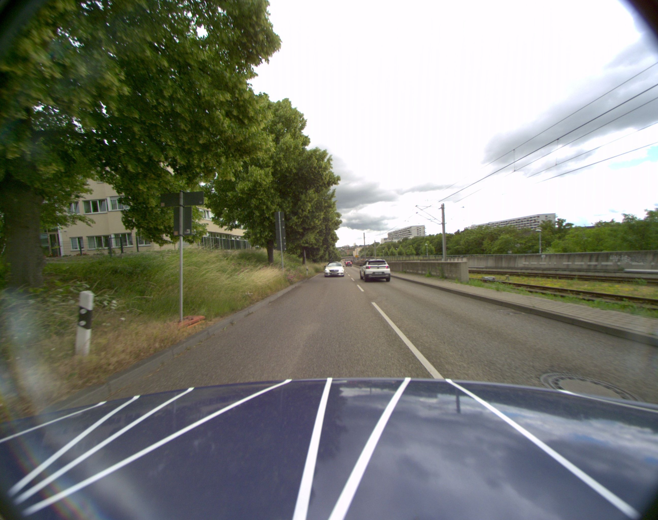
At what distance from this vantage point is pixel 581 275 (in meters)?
16.4

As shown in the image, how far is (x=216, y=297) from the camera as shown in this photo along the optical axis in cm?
699

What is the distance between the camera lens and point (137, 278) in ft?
27.2

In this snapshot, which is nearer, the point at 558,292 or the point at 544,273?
the point at 558,292

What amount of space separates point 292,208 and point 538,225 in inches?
3022

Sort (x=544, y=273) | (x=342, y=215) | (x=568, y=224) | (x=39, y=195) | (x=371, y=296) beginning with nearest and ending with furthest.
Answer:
(x=39, y=195), (x=371, y=296), (x=544, y=273), (x=342, y=215), (x=568, y=224)

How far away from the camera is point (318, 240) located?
31255 mm

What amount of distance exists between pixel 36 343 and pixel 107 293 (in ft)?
12.3

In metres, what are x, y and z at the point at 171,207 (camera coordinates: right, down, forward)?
(-3.39, -1.19, 4.94)

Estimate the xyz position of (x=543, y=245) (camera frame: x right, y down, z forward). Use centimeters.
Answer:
(5472, -433, 5938)

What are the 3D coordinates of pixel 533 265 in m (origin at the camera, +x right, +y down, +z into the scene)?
(18.34, 0.27, 20.84)

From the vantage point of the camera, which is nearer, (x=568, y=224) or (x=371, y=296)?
(x=371, y=296)

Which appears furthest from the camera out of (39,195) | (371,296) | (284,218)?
(284,218)

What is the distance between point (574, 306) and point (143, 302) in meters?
13.5

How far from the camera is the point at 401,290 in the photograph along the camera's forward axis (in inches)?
466

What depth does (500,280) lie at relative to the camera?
693 inches

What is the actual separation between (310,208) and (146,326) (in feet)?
41.2

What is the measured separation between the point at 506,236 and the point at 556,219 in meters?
14.8

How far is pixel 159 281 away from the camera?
815 cm

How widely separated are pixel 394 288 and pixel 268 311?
7898 mm

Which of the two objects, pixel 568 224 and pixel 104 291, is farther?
pixel 568 224

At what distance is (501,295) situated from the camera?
8380mm

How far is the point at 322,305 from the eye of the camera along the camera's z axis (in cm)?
852
